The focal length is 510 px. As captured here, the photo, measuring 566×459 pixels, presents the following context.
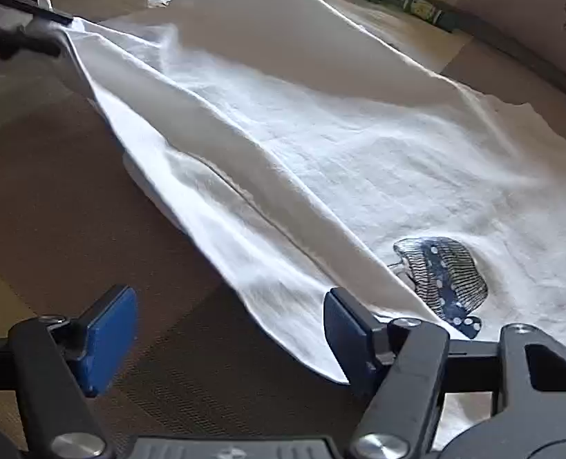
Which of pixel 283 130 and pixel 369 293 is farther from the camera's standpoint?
pixel 283 130

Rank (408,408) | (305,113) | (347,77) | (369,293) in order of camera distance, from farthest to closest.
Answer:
(347,77), (305,113), (369,293), (408,408)

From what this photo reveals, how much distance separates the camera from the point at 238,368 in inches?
8.61

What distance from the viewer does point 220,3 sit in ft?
1.406

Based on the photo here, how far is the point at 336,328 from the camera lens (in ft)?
0.405

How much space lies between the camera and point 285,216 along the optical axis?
0.225m

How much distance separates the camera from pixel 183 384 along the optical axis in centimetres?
20.7

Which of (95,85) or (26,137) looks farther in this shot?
(26,137)

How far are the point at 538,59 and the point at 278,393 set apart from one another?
0.584 metres

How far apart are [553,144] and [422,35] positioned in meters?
0.219

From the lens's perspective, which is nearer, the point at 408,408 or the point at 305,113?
the point at 408,408

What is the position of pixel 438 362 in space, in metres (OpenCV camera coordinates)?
(0.027, 0.023, 0.083)

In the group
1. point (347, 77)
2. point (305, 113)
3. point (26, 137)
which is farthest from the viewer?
point (347, 77)

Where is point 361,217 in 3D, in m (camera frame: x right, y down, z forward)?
(0.047, -0.007, 0.306)

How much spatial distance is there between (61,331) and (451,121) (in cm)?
38.9

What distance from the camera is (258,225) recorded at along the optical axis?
0.221 metres

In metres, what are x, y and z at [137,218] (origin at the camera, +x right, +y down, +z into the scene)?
(-0.076, -0.005, 0.262)

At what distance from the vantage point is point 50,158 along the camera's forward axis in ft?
0.899

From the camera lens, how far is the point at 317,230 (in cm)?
22.4

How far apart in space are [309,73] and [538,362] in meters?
0.374

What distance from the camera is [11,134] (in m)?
0.279

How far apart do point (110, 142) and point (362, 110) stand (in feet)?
0.657

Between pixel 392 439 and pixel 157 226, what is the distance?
21.8cm
